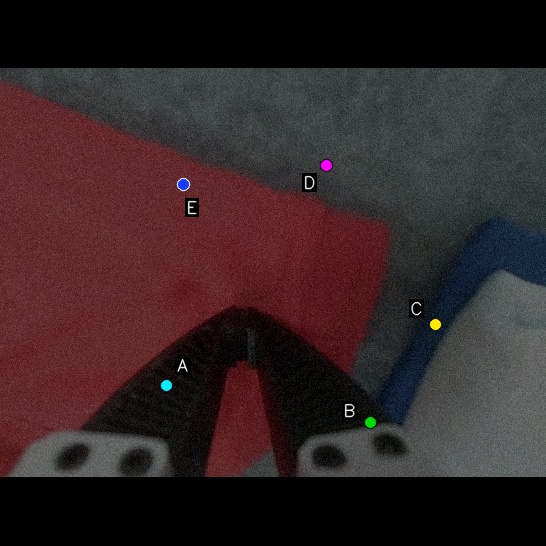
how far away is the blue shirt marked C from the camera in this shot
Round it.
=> Somewhere near 12 cm.
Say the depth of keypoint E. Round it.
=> 11 cm or so.
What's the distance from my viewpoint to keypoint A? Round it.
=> Somewhere near 9 cm.
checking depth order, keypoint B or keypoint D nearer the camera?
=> The closer one is keypoint B.
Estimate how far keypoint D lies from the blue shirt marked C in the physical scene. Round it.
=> The distance is about 6 cm.
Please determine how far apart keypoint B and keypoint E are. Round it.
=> That's roughly 8 cm.
